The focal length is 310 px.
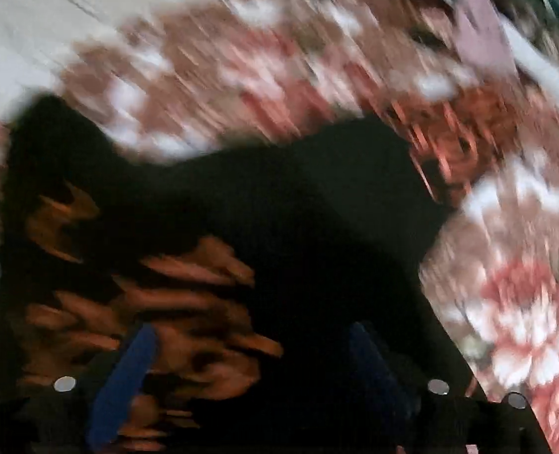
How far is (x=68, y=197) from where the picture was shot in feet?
1.076

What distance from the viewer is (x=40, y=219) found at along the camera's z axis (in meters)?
0.316

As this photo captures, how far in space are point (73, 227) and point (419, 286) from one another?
1.297 feet

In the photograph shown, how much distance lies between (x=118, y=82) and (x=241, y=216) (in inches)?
14.72

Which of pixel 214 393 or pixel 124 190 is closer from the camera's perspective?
pixel 214 393

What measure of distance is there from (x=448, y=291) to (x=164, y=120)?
0.451 m

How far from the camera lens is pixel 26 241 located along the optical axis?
0.303 metres

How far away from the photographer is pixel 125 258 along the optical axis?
11.56 inches

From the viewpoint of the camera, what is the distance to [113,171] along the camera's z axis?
0.345m

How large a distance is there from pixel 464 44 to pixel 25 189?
37.72 inches

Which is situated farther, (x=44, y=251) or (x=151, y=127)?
(x=151, y=127)

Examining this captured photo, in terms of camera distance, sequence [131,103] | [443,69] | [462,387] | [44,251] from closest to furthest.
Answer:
[462,387]
[44,251]
[131,103]
[443,69]

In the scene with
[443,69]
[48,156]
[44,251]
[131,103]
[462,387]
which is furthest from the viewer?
[443,69]

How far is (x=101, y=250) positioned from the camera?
0.974 ft

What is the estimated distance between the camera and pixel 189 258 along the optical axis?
294 mm

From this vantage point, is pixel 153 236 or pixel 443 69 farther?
pixel 443 69

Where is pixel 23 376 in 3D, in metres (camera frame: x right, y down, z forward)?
(-0.290, 0.169, 0.225)

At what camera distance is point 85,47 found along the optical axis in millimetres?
454

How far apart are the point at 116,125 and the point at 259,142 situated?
0.243m

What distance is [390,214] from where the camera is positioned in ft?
1.092

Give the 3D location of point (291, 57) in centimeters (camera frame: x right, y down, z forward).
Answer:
(2.8, -30.5, 49.0)

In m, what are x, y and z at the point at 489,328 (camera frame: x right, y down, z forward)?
(0.240, 0.108, 0.270)

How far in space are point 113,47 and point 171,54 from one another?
0.445 ft
